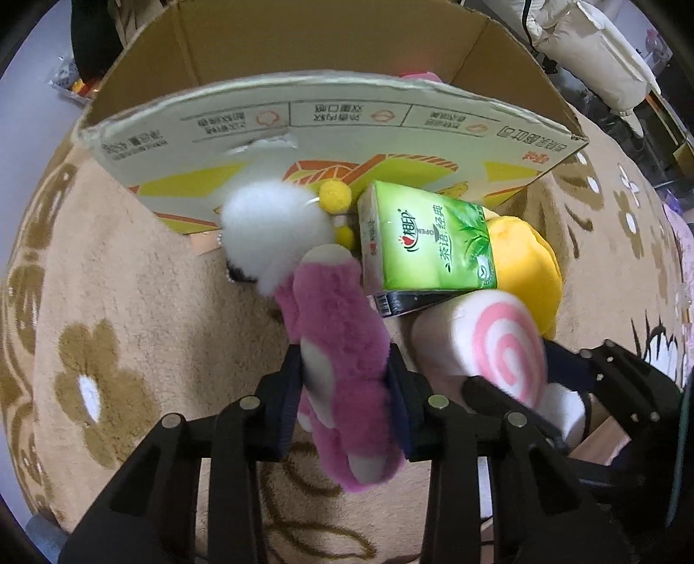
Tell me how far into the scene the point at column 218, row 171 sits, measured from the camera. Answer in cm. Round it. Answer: 10 cm
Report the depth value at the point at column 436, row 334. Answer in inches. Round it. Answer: 5 in
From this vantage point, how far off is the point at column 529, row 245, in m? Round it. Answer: 0.15 m
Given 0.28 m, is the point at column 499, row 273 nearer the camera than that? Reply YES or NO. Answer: YES
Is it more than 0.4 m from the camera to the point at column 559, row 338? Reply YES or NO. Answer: NO
